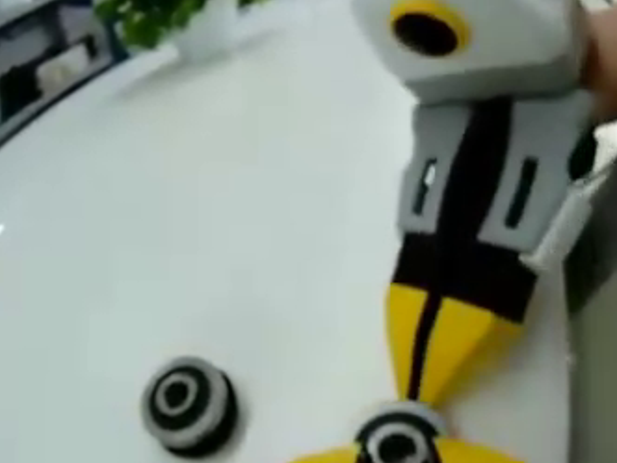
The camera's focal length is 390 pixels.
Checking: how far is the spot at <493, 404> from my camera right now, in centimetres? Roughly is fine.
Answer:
Approximately 13 cm.
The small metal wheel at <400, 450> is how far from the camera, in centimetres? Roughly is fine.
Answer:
Approximately 12 cm.
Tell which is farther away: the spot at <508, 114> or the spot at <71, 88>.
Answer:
The spot at <71, 88>.
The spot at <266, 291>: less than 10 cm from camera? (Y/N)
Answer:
N.
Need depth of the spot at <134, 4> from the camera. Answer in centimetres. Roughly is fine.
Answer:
Approximately 63 cm.
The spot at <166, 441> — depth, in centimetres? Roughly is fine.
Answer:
Approximately 14 cm.
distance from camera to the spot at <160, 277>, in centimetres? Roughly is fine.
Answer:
Approximately 24 cm.
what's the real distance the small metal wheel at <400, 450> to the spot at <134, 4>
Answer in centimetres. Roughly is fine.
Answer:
Approximately 82 cm.
